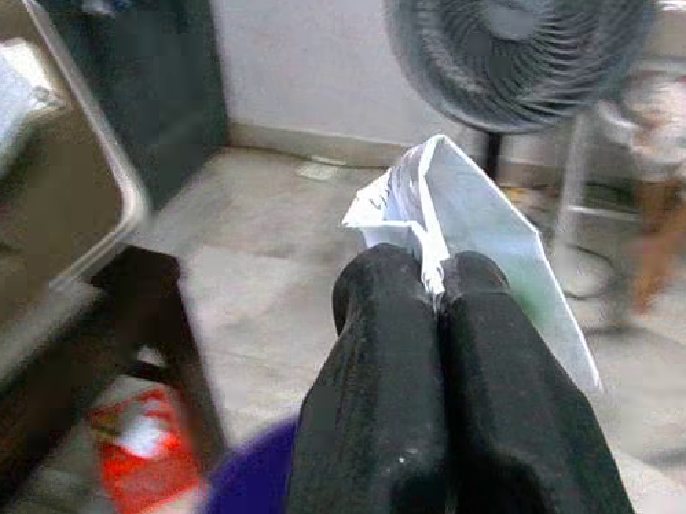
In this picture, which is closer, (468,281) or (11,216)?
(468,281)

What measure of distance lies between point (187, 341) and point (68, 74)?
345 mm

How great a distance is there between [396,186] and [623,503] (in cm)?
7.1

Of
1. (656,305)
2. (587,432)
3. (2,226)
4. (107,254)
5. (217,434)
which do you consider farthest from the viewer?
(656,305)

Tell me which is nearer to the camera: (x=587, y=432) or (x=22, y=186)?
(x=587, y=432)

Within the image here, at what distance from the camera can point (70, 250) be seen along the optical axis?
1.502ft

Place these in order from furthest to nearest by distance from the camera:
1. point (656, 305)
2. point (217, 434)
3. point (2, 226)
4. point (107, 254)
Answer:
1. point (656, 305)
2. point (217, 434)
3. point (107, 254)
4. point (2, 226)

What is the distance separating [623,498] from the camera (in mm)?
59

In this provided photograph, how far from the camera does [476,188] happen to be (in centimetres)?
11.7

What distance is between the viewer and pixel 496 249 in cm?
11.5

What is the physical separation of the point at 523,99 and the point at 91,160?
0.41 metres

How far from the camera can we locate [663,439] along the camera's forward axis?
0.91m

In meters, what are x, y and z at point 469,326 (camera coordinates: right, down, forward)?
(0.016, 0.009, 0.071)

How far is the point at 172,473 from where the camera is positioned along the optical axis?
2.793ft

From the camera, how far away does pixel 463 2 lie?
0.54 m

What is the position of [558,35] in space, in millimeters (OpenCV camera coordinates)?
(210, -215, 524)

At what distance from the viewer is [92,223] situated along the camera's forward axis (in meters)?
0.47

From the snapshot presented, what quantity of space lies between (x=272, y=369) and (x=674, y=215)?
0.78m

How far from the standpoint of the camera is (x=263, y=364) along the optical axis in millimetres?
1062

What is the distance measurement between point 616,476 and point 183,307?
64.3 centimetres

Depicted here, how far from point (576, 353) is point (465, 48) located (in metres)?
0.51

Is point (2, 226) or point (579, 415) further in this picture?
point (2, 226)

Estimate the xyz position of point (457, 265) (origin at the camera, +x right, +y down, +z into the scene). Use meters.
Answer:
(0.019, 0.001, 0.090)
